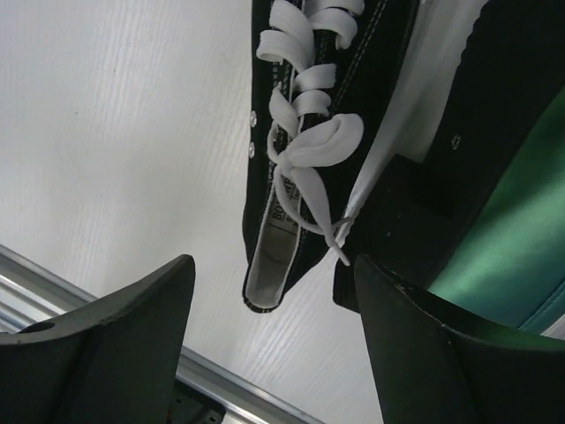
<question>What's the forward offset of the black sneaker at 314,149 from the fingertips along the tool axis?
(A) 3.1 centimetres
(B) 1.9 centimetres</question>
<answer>(B)</answer>
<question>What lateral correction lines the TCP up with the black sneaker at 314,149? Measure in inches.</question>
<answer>0.6 inches right</answer>
